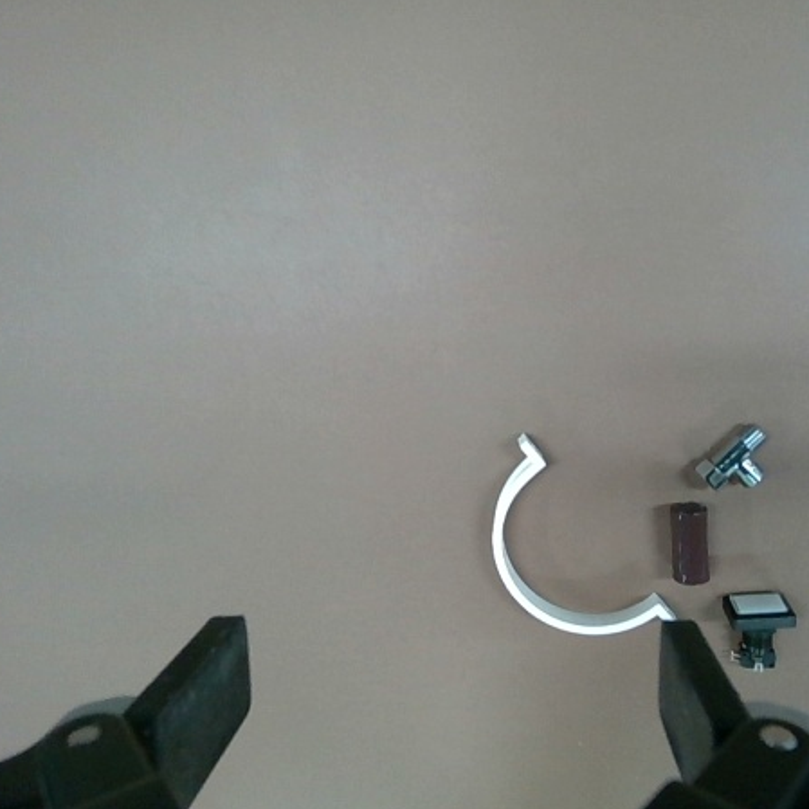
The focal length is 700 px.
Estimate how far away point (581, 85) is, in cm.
53.1
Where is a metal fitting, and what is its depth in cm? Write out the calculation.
Position in the image: (730, 463)
Edge pixels: (724, 444), (755, 484)
Size in the image = √((755 − 724)² + (484 − 444)²) = 51 px
Actual size ≈ 4.0 cm
Distance from the camera = focal length × actual size ÷ size in the image = 700 × 4.0 ÷ 51 = 54.9 cm
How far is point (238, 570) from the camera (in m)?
0.602
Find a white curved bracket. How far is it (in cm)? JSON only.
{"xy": [577, 622], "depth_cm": 57.9}
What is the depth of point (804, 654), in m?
0.588
